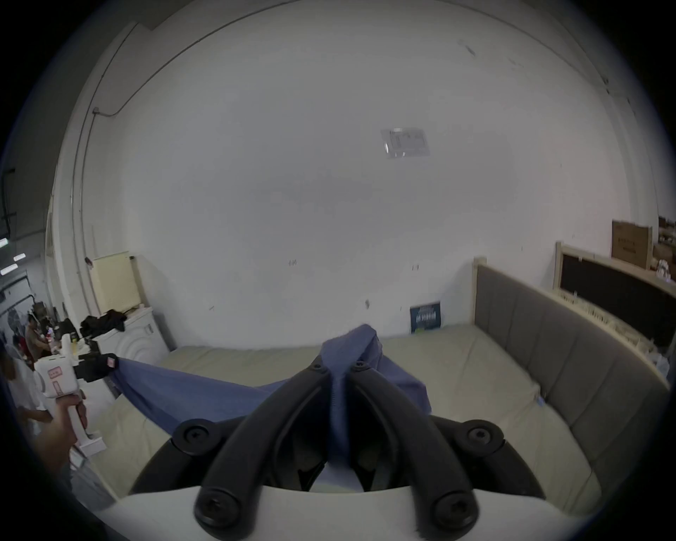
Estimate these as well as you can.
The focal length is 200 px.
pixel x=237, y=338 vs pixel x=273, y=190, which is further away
Pixel x=237, y=338
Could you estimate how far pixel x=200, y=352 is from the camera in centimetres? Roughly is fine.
106 centimetres
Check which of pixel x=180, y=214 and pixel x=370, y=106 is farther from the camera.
Pixel x=180, y=214
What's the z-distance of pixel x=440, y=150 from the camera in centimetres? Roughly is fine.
82 centimetres
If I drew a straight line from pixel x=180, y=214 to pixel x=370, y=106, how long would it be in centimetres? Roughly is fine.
130 centimetres
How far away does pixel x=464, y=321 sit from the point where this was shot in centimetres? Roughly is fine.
101 centimetres
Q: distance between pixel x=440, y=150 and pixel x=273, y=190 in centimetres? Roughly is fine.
89 centimetres
